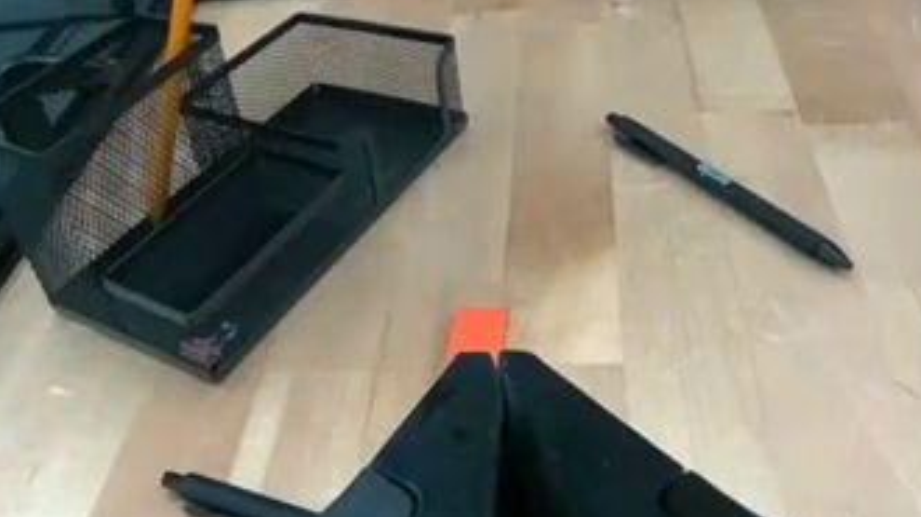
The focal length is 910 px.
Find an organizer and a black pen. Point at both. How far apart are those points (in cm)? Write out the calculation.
Organizer: pixel (193, 174), depth: about 42.6 cm
Black pen: pixel (701, 174), depth: about 40.8 cm
Gap in the image plane: about 23.4 cm
Depth gap = 42.6 - 40.8 = 1.8 cm
Total distance = sqrt(gap in the image plane^2 + depth gap^2) = sqrt(23.4^2 + 1.8^2) = 23.5 cm
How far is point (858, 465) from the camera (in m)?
0.29
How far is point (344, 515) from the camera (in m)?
0.07
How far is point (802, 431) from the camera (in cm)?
30.4
